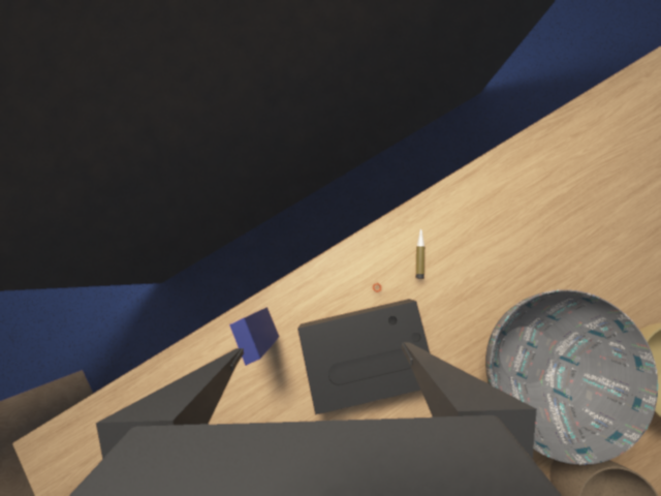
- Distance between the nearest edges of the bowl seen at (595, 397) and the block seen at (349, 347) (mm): 73
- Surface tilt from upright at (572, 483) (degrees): 12
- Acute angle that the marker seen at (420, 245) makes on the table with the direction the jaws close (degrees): 84
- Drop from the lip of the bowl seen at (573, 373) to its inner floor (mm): 88
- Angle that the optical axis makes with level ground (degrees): 84
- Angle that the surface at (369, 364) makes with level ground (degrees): 0
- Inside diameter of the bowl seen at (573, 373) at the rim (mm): 240
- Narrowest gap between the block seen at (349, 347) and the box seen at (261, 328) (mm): 42
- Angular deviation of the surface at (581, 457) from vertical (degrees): 15
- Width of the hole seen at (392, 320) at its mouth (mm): 15
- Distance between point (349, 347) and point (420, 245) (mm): 226
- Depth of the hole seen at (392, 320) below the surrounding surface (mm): 10
